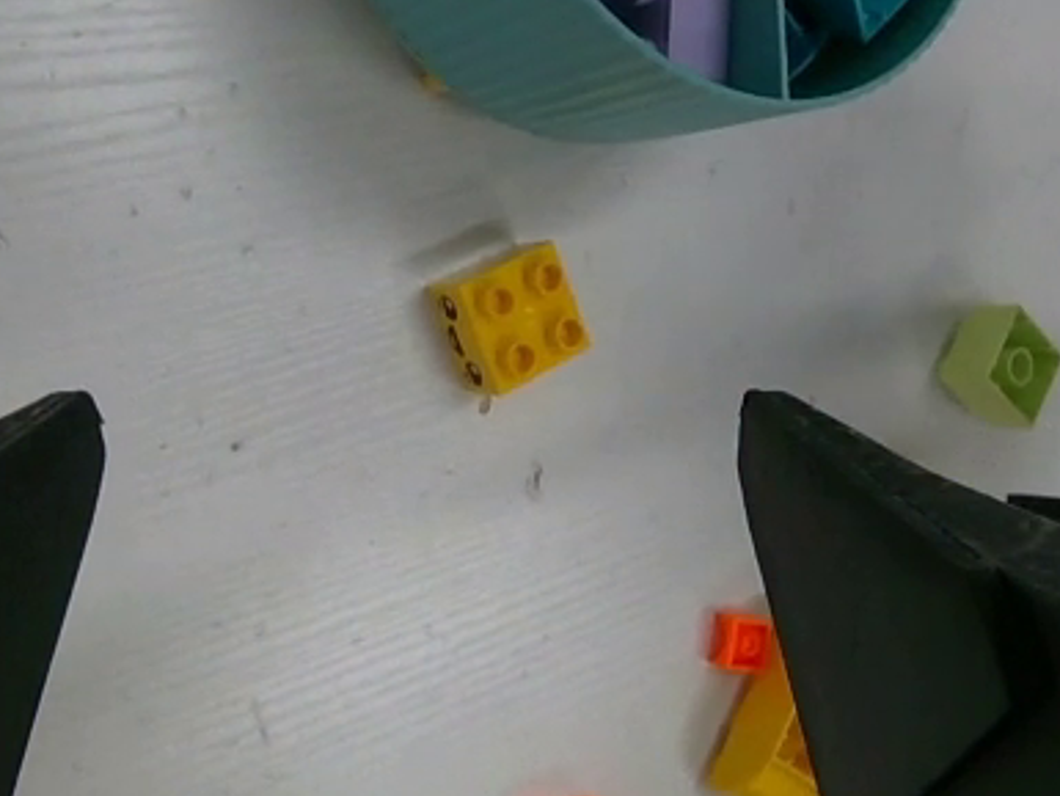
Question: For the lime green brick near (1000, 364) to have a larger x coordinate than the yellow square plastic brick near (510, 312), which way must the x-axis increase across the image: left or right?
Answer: right

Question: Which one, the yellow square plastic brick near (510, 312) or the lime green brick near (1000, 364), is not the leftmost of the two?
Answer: the lime green brick

